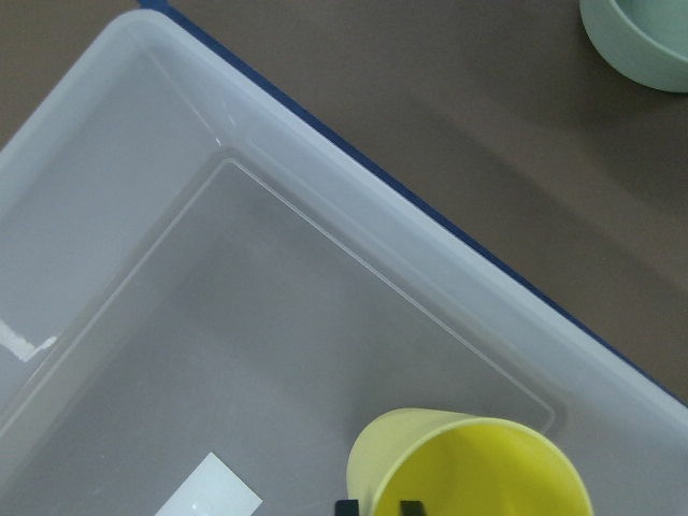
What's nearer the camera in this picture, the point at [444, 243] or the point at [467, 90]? The point at [444, 243].
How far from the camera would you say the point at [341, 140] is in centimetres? Approx. 25.9 centimeters.
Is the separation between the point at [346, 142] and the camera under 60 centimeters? Yes.
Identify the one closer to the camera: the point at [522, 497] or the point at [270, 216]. The point at [522, 497].
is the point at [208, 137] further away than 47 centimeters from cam No.
